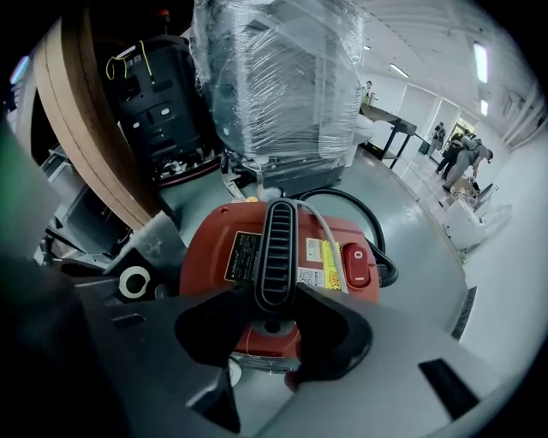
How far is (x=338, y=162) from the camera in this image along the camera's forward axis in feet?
2.211

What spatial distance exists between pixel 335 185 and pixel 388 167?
39.42 inches

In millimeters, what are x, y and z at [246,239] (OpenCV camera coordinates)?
(-32, 23, 147)

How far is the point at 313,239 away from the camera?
0.494 ft

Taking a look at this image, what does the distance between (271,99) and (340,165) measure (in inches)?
21.94

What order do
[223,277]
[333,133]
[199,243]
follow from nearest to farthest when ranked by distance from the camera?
[223,277], [199,243], [333,133]

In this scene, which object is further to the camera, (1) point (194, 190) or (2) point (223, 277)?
(1) point (194, 190)

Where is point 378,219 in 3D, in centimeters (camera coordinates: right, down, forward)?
(66.4, -0.1, 69.4)

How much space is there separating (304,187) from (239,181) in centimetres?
39.3

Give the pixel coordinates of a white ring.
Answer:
[134, 281]

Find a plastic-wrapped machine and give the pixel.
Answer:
(275, 85)

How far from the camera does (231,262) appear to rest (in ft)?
0.435

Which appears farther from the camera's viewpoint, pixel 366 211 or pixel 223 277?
pixel 366 211

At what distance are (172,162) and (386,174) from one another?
1913mm

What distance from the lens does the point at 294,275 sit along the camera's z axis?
0.324 ft

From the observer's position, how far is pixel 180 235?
24.35 inches

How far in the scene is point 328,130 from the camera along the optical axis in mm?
480

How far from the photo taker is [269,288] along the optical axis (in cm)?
9.4

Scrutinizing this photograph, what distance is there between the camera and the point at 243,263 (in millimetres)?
130

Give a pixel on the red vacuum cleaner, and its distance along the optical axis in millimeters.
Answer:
(223, 248), 138 millimeters
